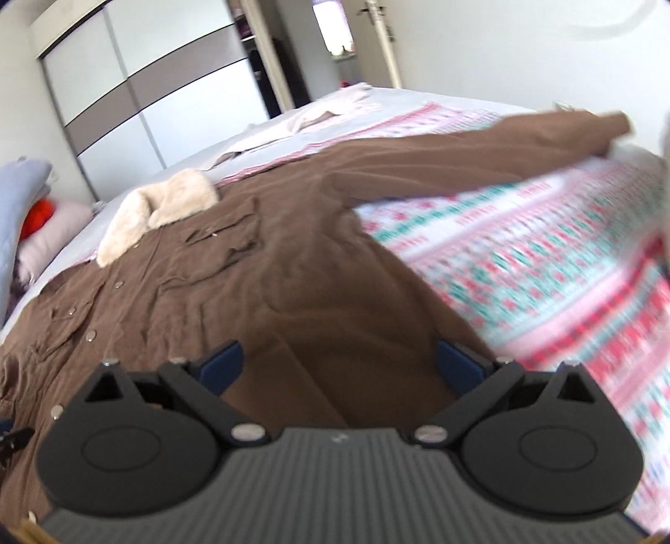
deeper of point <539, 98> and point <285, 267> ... point <539, 98>
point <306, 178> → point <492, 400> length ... 31.8 centimeters
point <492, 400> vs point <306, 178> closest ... point <492, 400>
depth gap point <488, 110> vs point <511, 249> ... 26.4 centimeters
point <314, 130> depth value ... 73.7 centimeters
